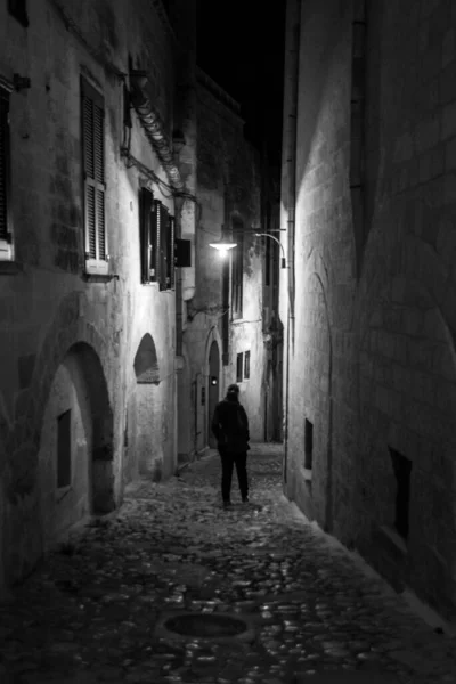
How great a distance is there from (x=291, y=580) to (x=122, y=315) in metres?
4.61

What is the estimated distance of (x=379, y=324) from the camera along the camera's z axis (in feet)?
23.4

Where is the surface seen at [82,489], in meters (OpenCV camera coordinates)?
(-1.64, 1.67, 9.23)

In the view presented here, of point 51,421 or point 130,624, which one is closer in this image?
point 130,624

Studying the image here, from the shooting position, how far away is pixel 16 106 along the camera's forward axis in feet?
20.3

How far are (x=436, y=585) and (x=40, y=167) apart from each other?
448 cm

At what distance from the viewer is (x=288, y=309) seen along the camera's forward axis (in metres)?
13.0

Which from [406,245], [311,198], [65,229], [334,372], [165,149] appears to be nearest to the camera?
[406,245]

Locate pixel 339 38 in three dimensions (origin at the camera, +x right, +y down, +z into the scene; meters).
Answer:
(1.24, -3.38, 9.10)

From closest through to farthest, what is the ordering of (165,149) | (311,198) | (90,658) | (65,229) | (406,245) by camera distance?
(90,658), (406,245), (65,229), (311,198), (165,149)

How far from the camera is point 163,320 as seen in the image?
47.1 ft

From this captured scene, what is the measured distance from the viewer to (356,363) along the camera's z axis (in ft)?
26.6

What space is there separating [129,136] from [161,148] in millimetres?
2434

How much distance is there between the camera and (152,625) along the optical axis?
5.61m

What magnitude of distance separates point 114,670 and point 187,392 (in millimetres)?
12893

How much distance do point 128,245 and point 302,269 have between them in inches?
102

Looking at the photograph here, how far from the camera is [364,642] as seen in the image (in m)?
5.15

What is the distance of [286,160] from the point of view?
42.5ft

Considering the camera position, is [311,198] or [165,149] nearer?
[311,198]

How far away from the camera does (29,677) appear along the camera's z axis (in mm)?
4453

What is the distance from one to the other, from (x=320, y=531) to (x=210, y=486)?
5062mm

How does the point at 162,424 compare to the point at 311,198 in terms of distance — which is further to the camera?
the point at 162,424

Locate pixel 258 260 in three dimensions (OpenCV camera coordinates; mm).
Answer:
(900, -2428, 24359)
